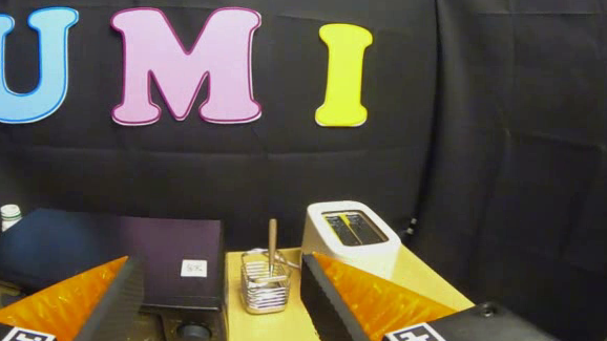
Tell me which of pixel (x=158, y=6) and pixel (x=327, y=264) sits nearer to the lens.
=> pixel (x=327, y=264)
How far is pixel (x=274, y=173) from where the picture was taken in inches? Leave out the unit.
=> 35.9
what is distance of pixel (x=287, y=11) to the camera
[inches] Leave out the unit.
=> 31.8
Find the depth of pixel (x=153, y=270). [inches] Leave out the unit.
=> 14.2
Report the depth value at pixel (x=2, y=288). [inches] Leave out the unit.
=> 10.4
